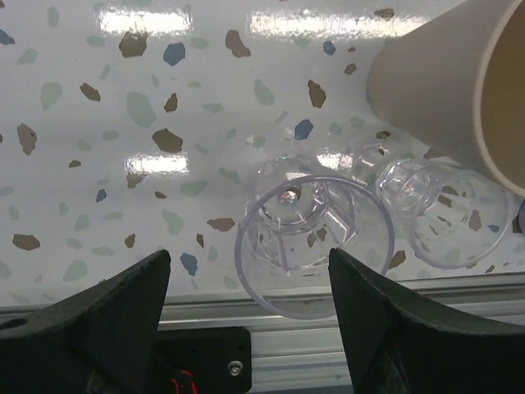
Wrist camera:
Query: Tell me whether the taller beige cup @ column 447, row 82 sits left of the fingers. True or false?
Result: false
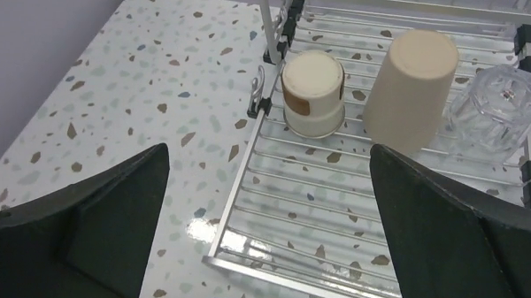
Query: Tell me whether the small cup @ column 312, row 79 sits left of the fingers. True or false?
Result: false
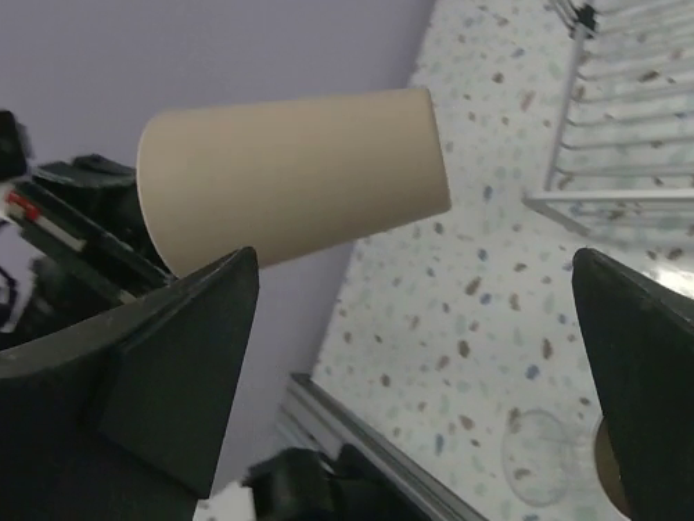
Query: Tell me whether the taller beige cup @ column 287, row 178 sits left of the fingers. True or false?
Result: true
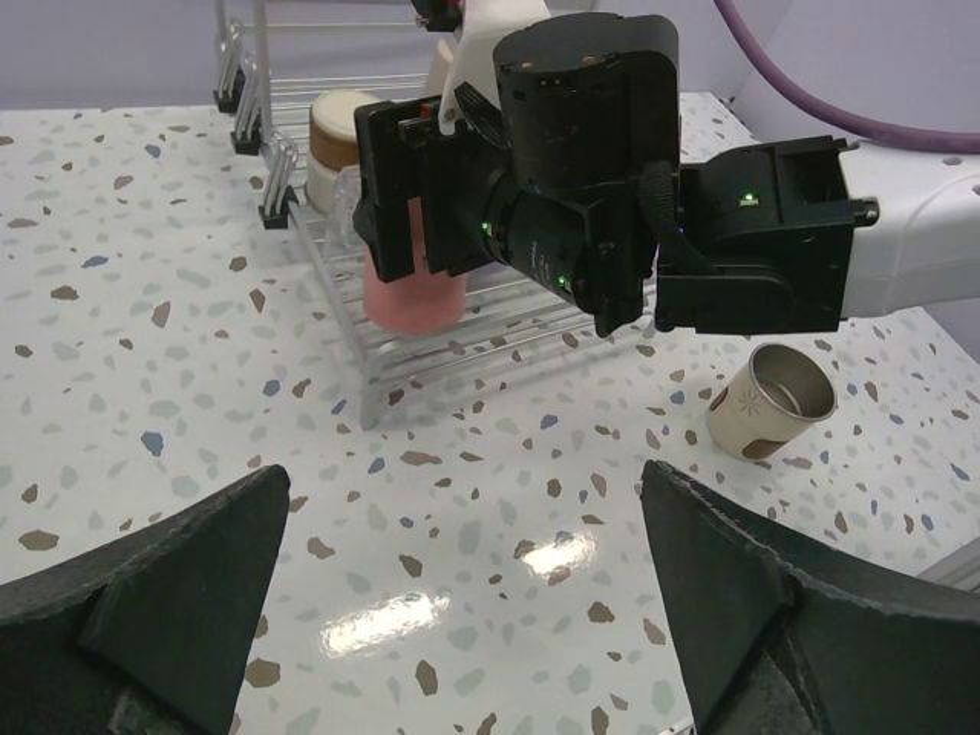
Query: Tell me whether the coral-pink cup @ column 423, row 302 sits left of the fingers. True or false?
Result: true
